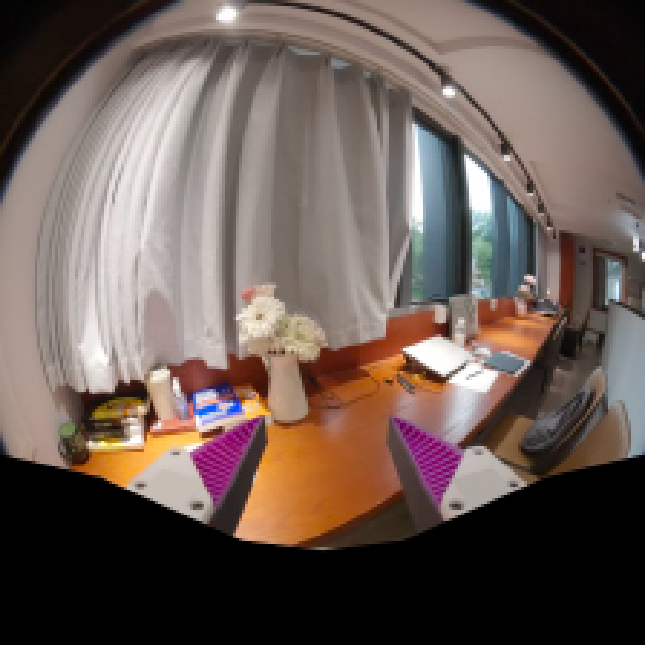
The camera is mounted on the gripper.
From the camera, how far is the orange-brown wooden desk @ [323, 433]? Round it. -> 66 centimeters.
